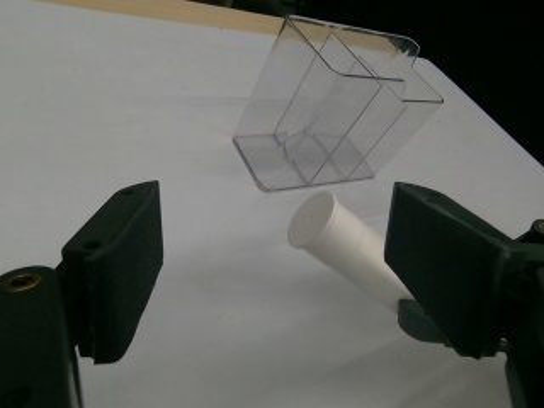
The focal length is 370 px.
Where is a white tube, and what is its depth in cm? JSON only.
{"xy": [342, 247], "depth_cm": 14.5}
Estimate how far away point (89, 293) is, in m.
0.07
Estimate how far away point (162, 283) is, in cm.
18.8
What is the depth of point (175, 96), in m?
0.30
